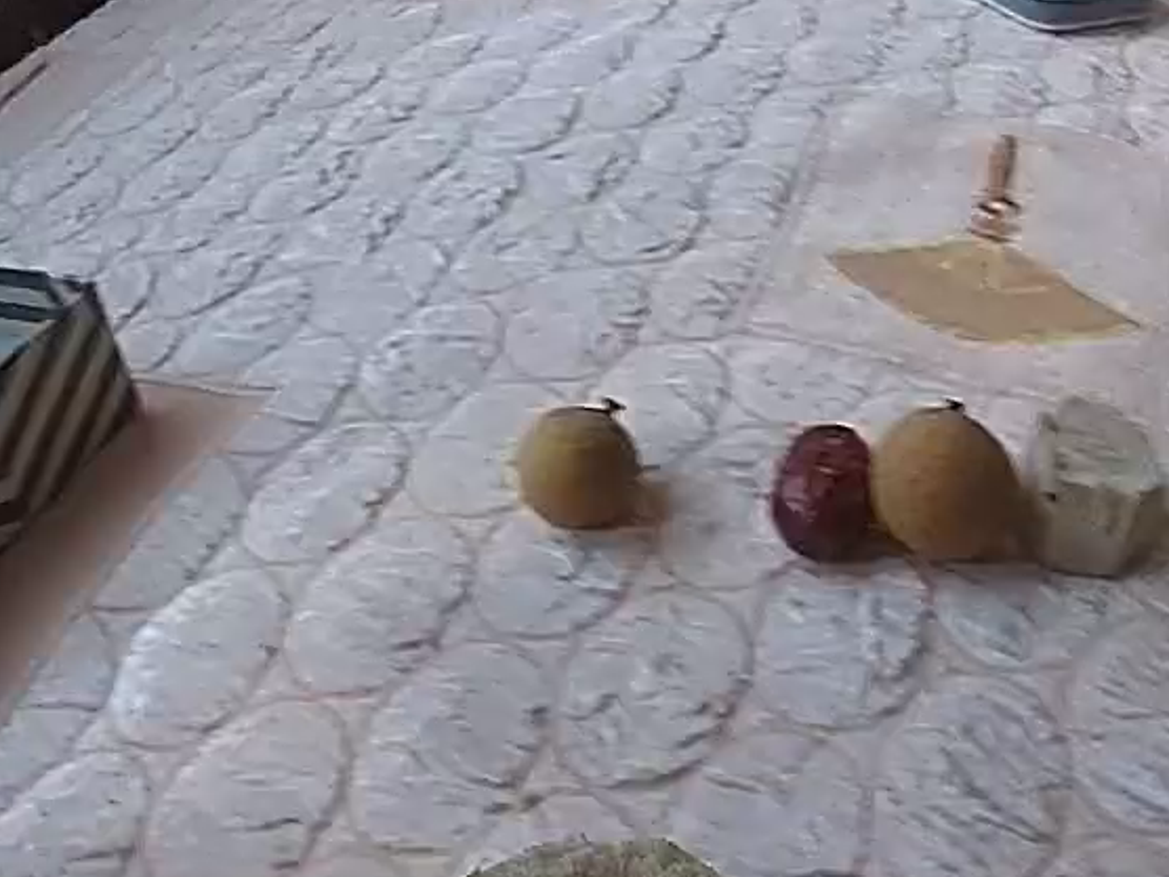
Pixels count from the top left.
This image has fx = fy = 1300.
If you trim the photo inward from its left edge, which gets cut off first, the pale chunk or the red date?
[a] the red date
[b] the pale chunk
[a]
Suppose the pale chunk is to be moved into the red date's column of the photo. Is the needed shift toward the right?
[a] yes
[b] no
[b]
